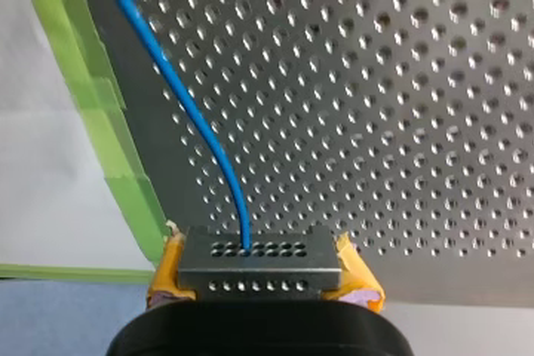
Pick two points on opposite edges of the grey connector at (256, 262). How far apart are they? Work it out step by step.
Physical size: about 4.4 cm
Opposite edges: (178, 262), (338, 262)
Apparent size = 338 - 178 = 160 px
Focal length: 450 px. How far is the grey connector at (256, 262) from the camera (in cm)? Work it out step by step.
Depth = focal length * physical size / apparent size = 450 * 4.4 / 160 = 12.4 cm
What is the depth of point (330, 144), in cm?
32.1
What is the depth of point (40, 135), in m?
0.388
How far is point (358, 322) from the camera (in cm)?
8.4
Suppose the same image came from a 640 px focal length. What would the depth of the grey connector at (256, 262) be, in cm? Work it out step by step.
Depth = focal length * physical size / apparent size = 640 * 4.4 / 160 = 17.6 cm
